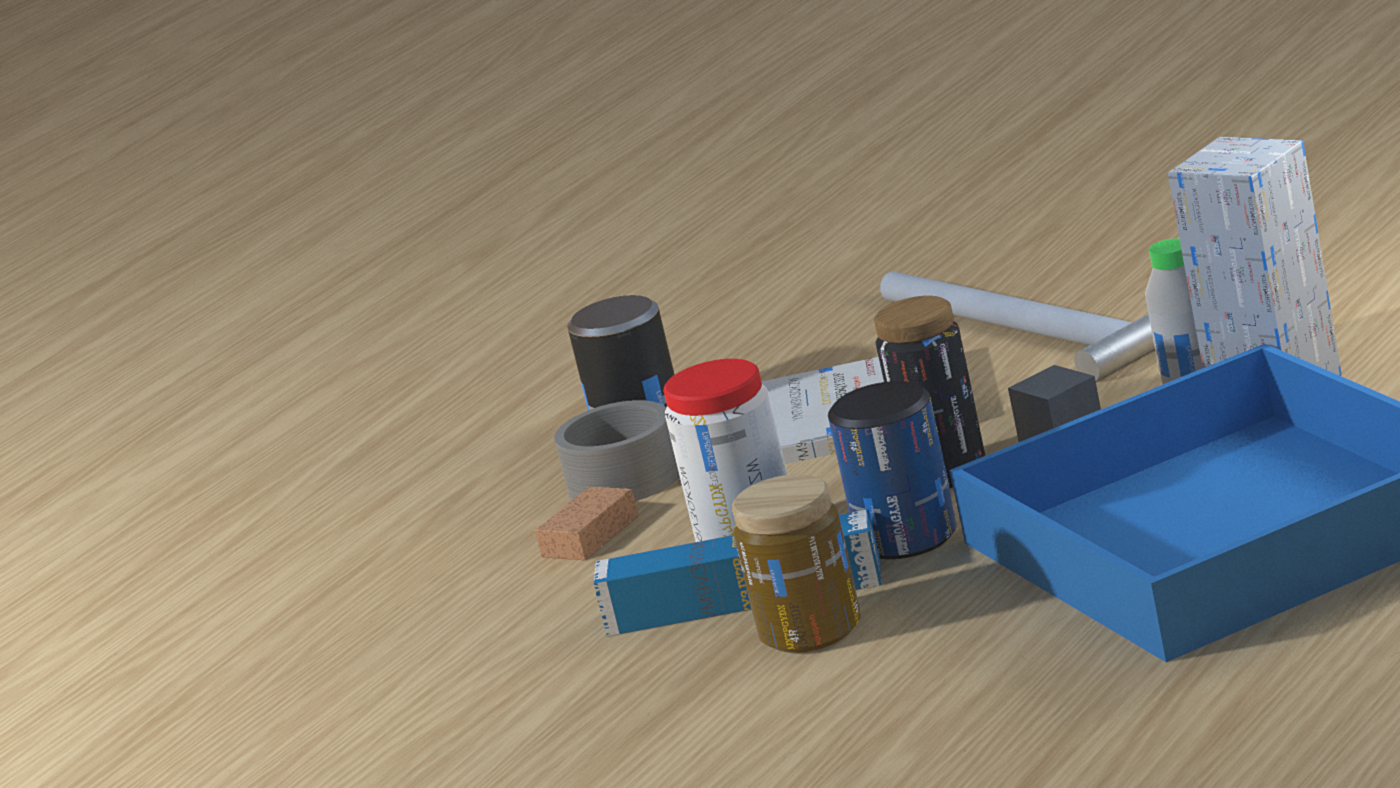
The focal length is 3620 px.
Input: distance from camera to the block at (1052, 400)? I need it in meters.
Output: 2.68 metres.
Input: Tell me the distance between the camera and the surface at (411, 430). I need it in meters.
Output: 3.03 metres.
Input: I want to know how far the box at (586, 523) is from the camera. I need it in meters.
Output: 2.71 metres.
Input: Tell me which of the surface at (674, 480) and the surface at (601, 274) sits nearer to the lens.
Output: The surface at (674, 480).
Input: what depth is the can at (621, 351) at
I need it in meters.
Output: 2.84 metres.
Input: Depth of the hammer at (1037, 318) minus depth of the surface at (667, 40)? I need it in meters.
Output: -1.04 metres.
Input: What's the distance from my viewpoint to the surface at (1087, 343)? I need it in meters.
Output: 2.87 metres.
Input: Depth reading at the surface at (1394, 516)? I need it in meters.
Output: 2.40 metres.
